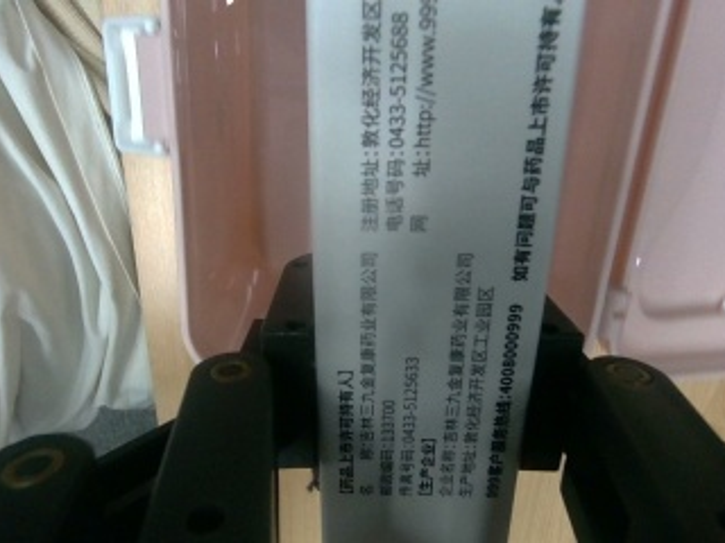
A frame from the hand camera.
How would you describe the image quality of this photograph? Slightly blurry and grainy.
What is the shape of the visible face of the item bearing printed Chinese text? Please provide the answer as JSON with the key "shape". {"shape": "rectangular"}
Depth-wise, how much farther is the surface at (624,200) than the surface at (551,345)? About 229 millimeters.
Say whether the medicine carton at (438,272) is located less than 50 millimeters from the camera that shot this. no
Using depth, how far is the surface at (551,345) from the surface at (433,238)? They're about 28 millimeters apart.
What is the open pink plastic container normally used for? It is normally used for storing and carrying items.
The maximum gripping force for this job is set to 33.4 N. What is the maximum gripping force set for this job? 33.4 N
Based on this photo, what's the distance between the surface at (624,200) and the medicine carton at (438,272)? Just about 287 millimeters.
